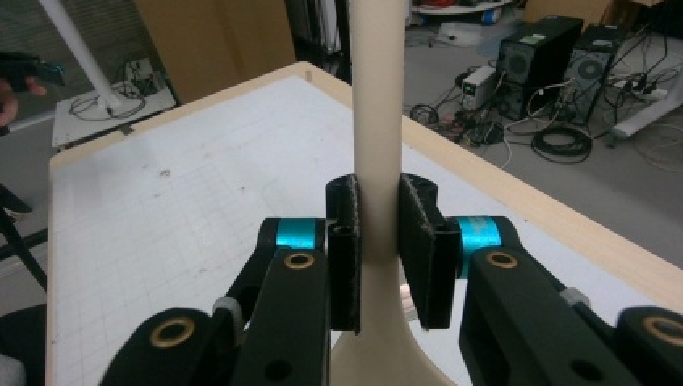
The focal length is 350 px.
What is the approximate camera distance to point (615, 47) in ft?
4.459

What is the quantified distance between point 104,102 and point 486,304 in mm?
2620

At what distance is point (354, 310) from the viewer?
0.079 m

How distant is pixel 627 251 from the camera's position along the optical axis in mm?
365

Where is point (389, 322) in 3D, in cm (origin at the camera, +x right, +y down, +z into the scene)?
(1.6, 4.1, 11.2)

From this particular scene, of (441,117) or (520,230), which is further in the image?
(441,117)

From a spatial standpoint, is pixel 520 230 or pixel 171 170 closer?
pixel 520 230

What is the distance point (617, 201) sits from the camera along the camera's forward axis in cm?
123.8

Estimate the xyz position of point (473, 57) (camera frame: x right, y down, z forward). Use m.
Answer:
(0.849, -0.869, 2.233)

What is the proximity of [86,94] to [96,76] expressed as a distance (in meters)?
0.421

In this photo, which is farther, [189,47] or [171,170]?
[189,47]

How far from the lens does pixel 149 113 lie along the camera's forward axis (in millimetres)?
1983

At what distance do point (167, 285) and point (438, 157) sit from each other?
39.6 centimetres

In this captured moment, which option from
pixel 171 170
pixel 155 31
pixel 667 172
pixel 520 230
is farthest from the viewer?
pixel 155 31

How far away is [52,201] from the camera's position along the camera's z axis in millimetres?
563

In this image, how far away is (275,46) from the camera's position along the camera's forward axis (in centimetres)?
205.0

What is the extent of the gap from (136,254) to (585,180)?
1.491m

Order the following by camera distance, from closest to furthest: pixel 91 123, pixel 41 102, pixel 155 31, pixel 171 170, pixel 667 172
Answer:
pixel 171 170, pixel 667 172, pixel 155 31, pixel 91 123, pixel 41 102

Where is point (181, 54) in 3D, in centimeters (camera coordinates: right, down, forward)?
(-86.4, -75.1, 188.7)

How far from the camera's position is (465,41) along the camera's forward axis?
2.400 meters

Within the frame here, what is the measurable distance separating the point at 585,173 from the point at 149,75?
237.3cm

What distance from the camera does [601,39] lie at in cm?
141.7

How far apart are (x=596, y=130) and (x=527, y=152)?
1.155 ft
